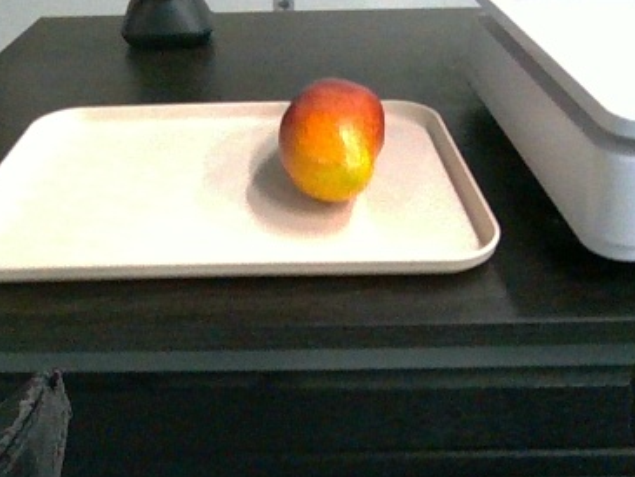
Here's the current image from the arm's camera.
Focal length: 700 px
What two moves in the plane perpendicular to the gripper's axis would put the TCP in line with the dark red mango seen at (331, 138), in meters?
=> 0.021 meters to the right, 0.092 meters down
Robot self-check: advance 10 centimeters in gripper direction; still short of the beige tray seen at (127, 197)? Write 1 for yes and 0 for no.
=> 1
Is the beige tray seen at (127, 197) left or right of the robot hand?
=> Left
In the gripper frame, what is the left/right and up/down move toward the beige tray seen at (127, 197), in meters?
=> 0.104 meters to the left, 0.142 meters down
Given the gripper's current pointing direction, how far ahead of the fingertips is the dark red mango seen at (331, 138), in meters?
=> About 0.289 meters
